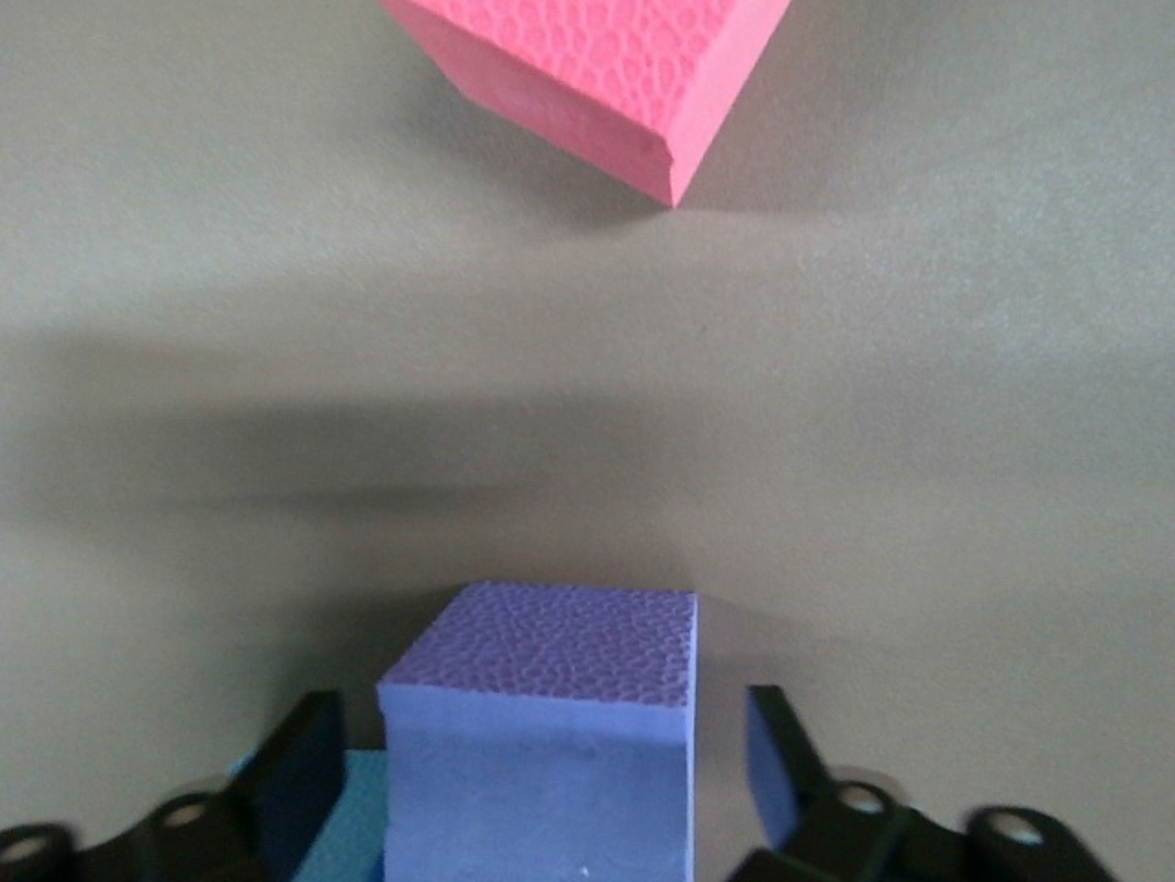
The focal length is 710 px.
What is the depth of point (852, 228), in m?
0.165
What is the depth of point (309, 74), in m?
0.180
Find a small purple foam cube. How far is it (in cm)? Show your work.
Pixel: (537, 708)
Edge pixels: (388, 732), (693, 732)
Size in the image = 693 - 388 = 305 px
Physical size ≈ 5.6 cm
Distance = focal length × physical size / size in the image = 710 × 5.6 / 305 = 13.0 cm
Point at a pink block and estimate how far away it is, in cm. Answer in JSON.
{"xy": [630, 83], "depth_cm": 11.0}
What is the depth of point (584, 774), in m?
0.124
